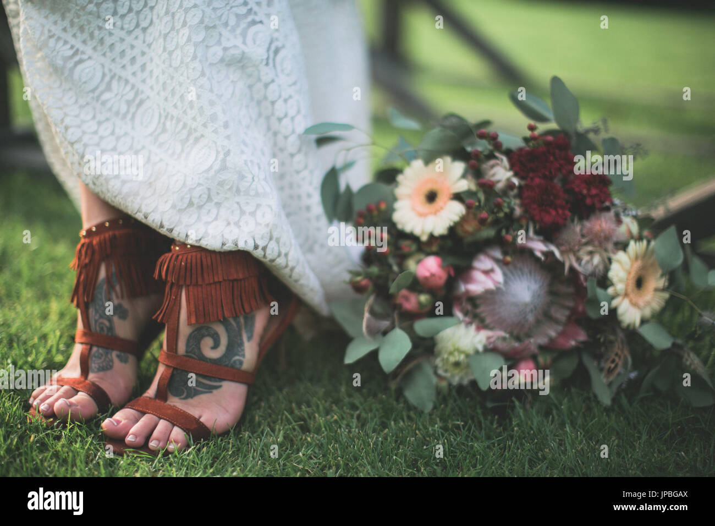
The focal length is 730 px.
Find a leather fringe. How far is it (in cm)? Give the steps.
Location: (211, 284)
Edge pixels: (155, 277), (267, 287)
Apparent size = sqrt((267 - 155)^2 + (287 - 277)^2) = 112 px
Actual size ≈ 10.1 cm
Depth = focal length * actual size / apparent size = 730 * 10.1 / 112 = 65.8 cm
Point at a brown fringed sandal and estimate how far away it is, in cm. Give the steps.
Location: (207, 306)
Edge pixels: (148, 453), (240, 251)
Apparent size = sqrt((240 - 148)^2 + (453 - 251)^2) = 222 px
Actual size ≈ 20.0 cm
Depth = focal length * actual size / apparent size = 730 * 20.0 / 222 = 65.8 cm
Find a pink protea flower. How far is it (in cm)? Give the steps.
Location: (521, 304)
Edge pixels: (458, 287), (584, 334)
Apparent size = sqrt((584 - 458)^2 + (334 - 287)^2) = 134 px
Actual size ≈ 13.1 cm
Depth = focal length * actual size / apparent size = 730 * 13.1 / 134 = 71.4 cm
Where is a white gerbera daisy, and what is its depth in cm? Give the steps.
Location: (636, 283)
Edge pixels: (636, 327), (637, 241)
Apparent size = sqrt((637 - 636)^2 + (327 - 241)^2) = 86 px
Actual size ≈ 8.4 cm
Depth = focal length * actual size / apparent size = 730 * 8.4 / 86 = 71.3 cm
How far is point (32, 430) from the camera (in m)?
0.63
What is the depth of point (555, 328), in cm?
71.3
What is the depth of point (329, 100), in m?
0.89
